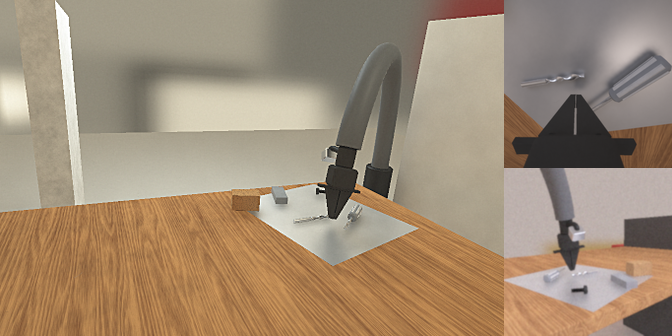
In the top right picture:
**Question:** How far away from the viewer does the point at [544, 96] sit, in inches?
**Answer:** Roughly 6.6 in.

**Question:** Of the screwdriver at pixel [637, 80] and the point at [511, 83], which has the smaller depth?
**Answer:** The screwdriver at pixel [637, 80].

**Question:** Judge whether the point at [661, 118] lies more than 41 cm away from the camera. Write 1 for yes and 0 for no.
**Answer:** 0

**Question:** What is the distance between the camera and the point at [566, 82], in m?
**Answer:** 0.148 m or so.

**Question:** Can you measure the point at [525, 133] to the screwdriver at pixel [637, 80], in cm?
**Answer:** Roughly 29.3 cm.

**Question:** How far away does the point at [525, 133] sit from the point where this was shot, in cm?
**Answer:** Its depth is about 25.3 cm.

